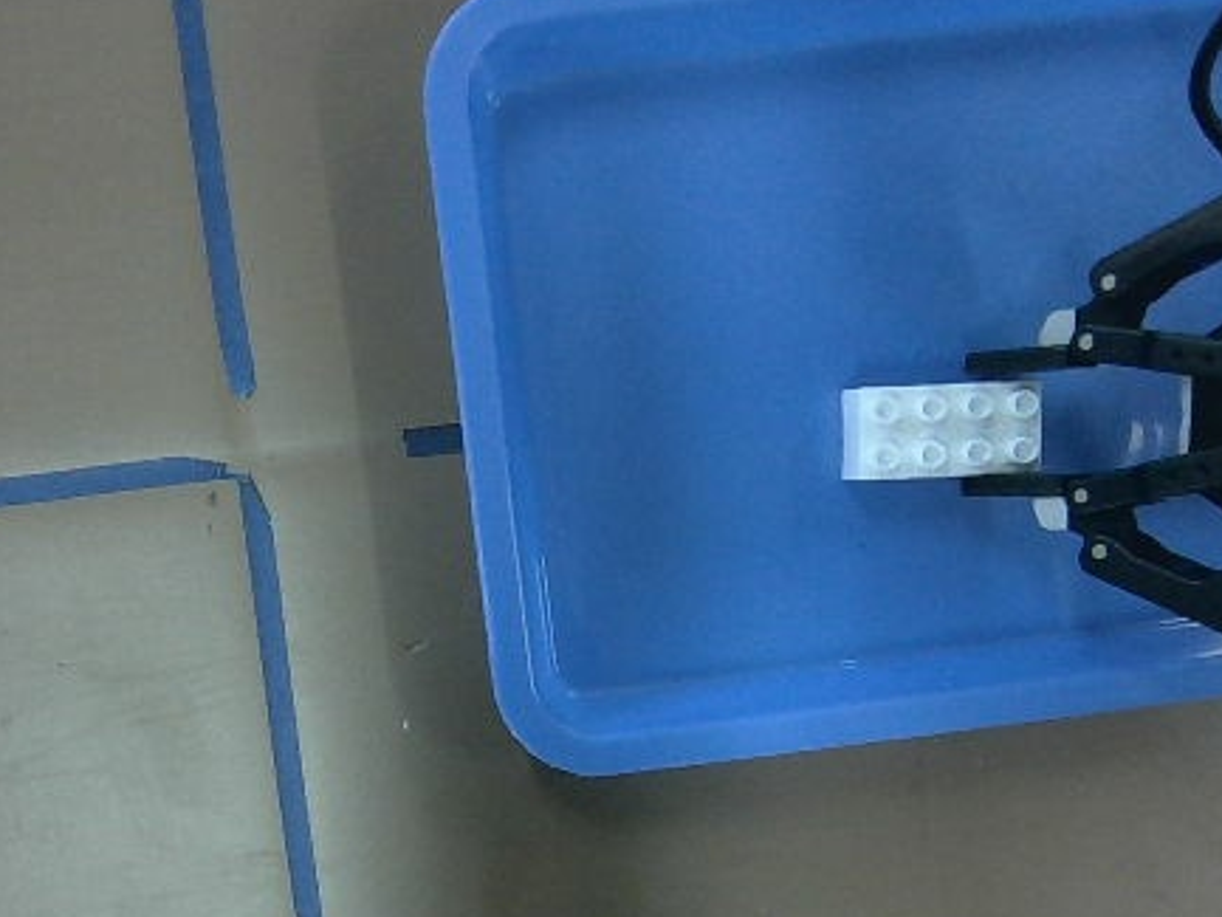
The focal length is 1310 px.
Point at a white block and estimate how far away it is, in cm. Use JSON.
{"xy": [918, 427], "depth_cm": 45.5}
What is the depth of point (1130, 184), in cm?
46.5
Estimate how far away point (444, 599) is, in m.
0.480
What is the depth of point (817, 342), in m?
0.469
